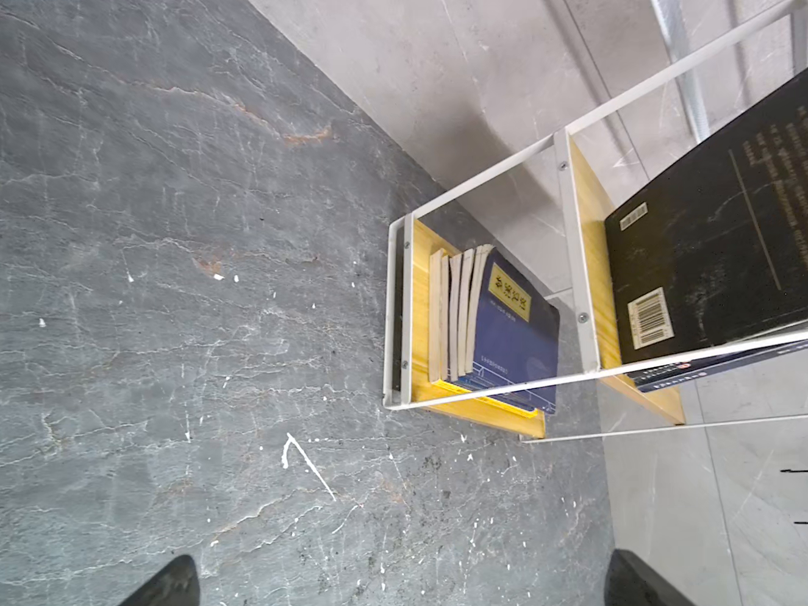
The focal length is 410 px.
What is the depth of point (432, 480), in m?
0.446
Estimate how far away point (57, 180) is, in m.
0.249
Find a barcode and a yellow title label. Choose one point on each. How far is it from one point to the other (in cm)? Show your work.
Barcode: at (646, 308), depth ≈ 31.7 cm
Yellow title label: at (512, 295), depth ≈ 46.5 cm
Offset in the image plane ≈ 7.0 cm
Depth offset = 46.5 - 31.7 = 14.8 cm
Total distance = sqrt(offset in the image plane^2 + depth offset^2) = sqrt(7.0^2 + 14.8^2) = 16.4 cm
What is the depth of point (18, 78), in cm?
24.6
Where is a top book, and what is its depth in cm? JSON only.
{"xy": [756, 242], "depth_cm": 26.2}
